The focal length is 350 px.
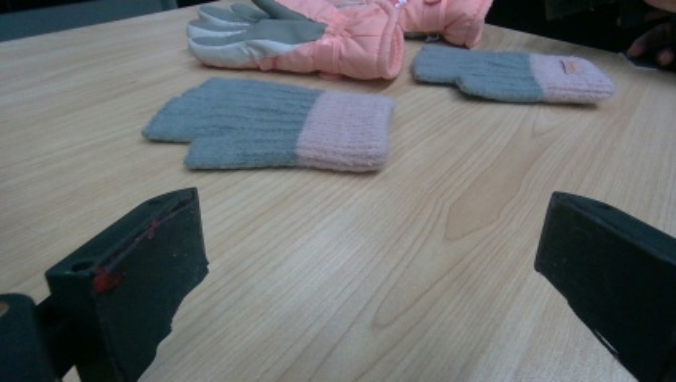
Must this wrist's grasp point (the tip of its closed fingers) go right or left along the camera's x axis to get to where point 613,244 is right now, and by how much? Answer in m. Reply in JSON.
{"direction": "right", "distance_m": 0.045}

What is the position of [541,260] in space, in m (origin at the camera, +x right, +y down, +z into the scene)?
(0.053, 0.018, 0.089)

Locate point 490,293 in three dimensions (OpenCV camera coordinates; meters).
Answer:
(0.064, 0.043, 0.145)

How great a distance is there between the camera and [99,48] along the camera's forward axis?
1.153 feet

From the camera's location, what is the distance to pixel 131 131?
0.23 m

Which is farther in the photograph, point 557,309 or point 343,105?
point 343,105

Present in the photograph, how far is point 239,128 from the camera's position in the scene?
0.22 meters

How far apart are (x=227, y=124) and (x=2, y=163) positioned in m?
0.13

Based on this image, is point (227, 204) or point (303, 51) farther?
point (303, 51)

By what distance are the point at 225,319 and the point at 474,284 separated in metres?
0.10

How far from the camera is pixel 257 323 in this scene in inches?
5.21

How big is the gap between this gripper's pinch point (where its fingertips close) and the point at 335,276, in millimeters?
48

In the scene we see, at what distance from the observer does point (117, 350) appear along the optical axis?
6.1 cm

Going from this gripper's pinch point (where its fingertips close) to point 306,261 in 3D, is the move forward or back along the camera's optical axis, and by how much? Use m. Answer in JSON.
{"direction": "forward", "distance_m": 0.041}

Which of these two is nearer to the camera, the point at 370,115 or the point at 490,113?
the point at 370,115

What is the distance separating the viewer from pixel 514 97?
274 millimetres

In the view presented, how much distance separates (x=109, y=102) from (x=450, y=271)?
0.888 feet

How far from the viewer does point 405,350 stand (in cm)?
12.6

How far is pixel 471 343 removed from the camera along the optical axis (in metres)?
0.13

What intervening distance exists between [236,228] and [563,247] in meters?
0.14

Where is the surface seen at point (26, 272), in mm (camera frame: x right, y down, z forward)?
(-133, 35, 147)

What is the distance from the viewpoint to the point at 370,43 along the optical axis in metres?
0.27

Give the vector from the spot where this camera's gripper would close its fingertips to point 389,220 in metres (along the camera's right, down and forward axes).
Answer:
(0.017, 0.007, 0.063)

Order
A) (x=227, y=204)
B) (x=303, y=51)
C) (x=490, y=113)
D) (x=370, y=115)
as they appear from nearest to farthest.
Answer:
(x=227, y=204) → (x=370, y=115) → (x=490, y=113) → (x=303, y=51)

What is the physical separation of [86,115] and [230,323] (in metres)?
0.21

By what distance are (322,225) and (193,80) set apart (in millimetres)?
205

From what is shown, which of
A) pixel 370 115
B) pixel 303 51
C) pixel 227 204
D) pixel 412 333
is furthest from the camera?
pixel 303 51
